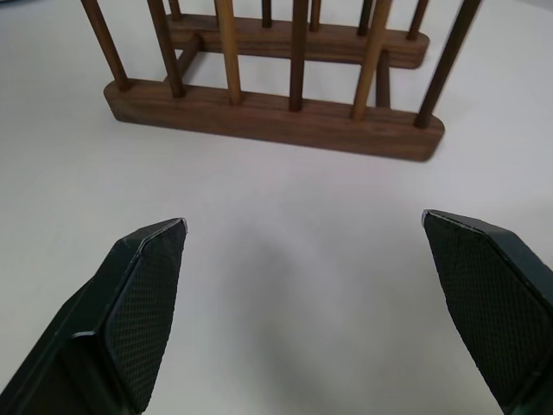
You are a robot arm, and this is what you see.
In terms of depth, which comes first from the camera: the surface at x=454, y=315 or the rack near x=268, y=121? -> the surface at x=454, y=315
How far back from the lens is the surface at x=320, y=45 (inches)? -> 10.5 inches
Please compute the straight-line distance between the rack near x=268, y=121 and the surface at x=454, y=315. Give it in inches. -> 6.0 inches
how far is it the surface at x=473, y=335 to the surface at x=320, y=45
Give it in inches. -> 9.7 inches
